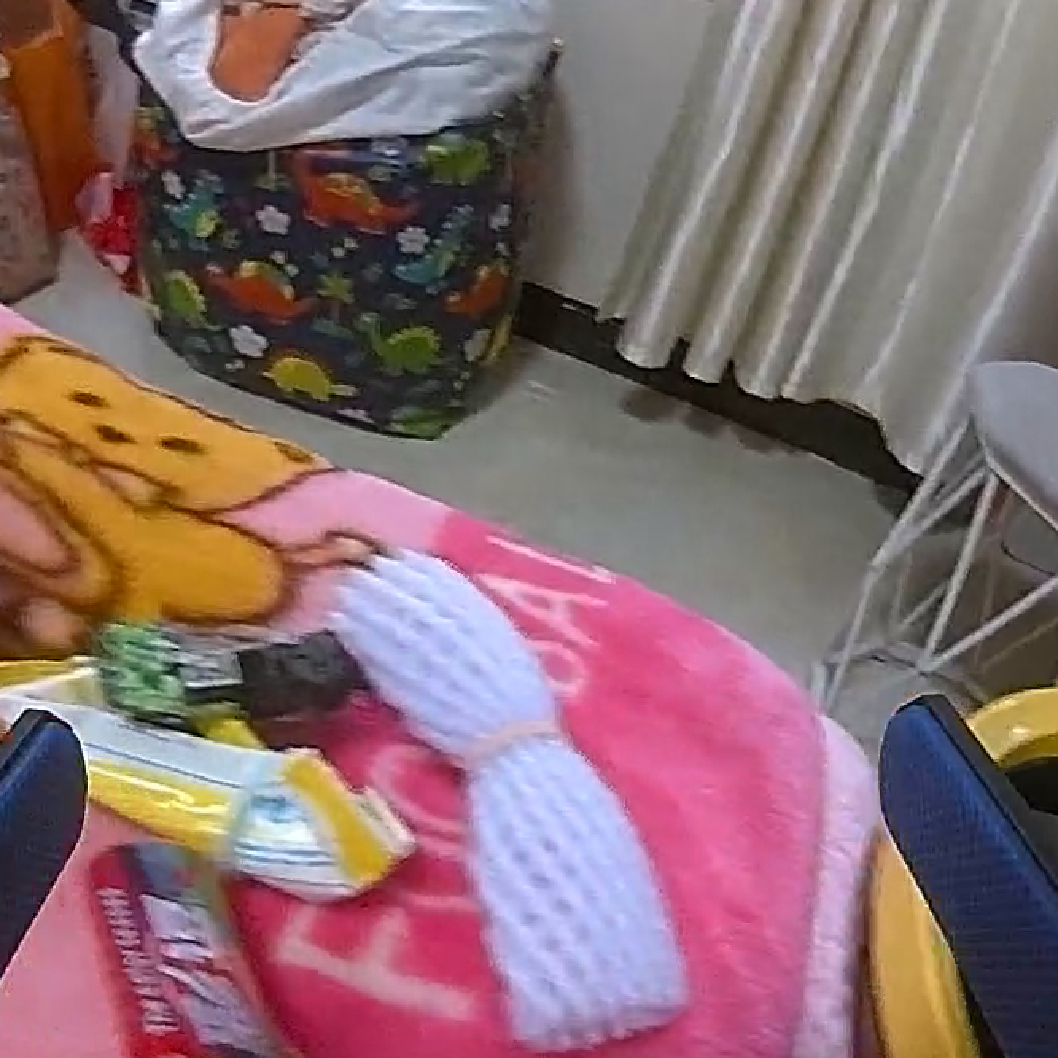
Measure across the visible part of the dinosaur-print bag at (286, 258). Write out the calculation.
Real size ≈ 51.1 cm
Edges: (141, 264), (524, 250)
Size in pixels = √((524 - 141)² + (264 - 250)²) = 383 px
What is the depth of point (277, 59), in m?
1.02
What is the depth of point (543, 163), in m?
1.45
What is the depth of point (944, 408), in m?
1.30
